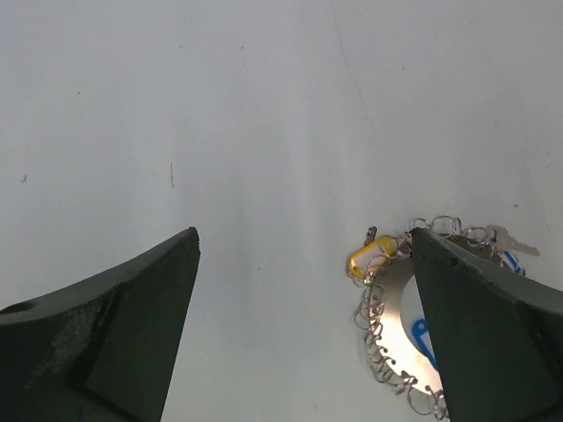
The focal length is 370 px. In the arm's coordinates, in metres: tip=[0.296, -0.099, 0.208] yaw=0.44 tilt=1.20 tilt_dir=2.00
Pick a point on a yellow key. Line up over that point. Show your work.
Yellow key: at (372, 255)
Where the gripper would land: (299, 283)
Offset right in the image: about 0.067 m
Offset up in the image: about 0.025 m
Image right, in the arm's axes = (cos(yaw), sin(yaw)) = (cos(0.44), sin(0.44)) = (0.905, 0.426)
Image up, in the arm's axes = (-sin(yaw), cos(yaw)) = (-0.426, 0.905)
Move = offset right * image right + offset up * image up = 0.067 * (0.905, 0.426) + 0.025 * (-0.426, 0.905) = (0.050, 0.051) m
Target = tip + move = (0.296, -0.099) + (0.050, 0.051) = (0.346, -0.048) m
Length of the move = sqrt(0.050^2 + 0.051^2) = 0.071 m
Lined up before the move (within 0.02 m)? 0.071 >= 0.02, so no
